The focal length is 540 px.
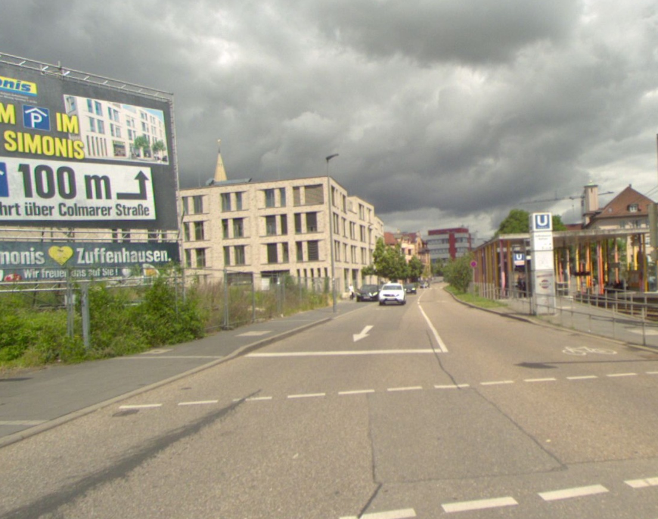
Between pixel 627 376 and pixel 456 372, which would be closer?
pixel 627 376

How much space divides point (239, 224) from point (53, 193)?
55.2m

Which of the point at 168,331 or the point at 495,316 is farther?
the point at 495,316

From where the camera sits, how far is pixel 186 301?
1834 centimetres

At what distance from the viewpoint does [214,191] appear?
71.9m

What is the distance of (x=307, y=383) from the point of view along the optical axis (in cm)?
922

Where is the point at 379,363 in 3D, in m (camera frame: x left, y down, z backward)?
(-1.11, 2.12, -10.95)

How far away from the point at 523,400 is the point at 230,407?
402 cm

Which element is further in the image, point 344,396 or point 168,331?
point 168,331

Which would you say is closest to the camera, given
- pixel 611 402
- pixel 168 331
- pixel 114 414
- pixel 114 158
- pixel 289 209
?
pixel 611 402

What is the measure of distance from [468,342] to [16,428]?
9997mm

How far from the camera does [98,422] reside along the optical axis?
24.2 feet

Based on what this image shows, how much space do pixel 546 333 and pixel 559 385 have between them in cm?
793

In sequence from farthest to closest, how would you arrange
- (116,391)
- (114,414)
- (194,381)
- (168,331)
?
(168,331)
(194,381)
(116,391)
(114,414)

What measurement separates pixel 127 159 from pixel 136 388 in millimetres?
9433

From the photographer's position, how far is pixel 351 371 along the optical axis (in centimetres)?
1026

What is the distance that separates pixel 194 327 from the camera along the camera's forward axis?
604 inches

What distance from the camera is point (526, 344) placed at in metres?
12.9

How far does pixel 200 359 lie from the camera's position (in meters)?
12.3

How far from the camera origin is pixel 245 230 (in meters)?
70.5

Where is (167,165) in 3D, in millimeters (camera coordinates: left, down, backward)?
(4701, -2829, -17940)

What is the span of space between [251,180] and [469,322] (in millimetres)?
54576

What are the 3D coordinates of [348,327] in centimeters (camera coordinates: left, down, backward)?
(-85, 248, -1966)
